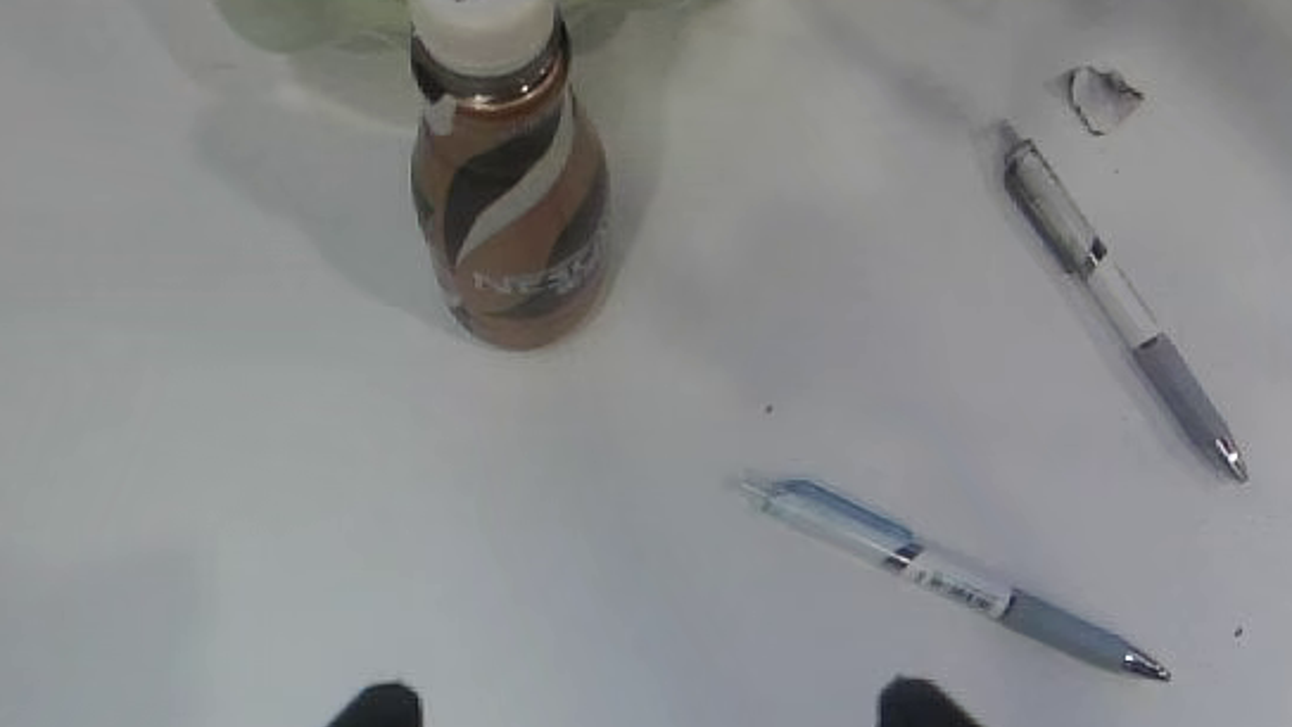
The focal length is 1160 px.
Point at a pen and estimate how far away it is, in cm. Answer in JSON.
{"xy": [865, 533], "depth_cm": 38.0}
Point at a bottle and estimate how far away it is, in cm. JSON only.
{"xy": [511, 174], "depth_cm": 29.8}
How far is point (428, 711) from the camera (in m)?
0.37
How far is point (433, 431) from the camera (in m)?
0.39
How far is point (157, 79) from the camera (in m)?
0.42
